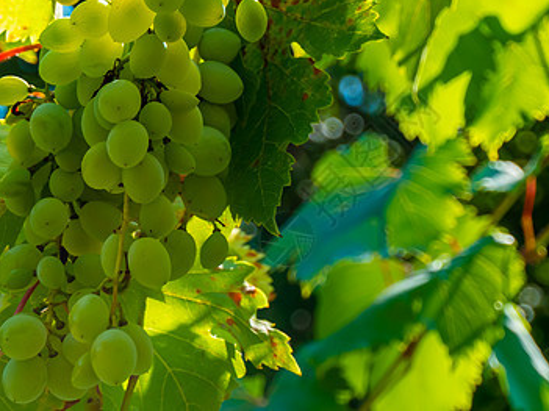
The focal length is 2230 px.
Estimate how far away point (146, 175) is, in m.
0.973
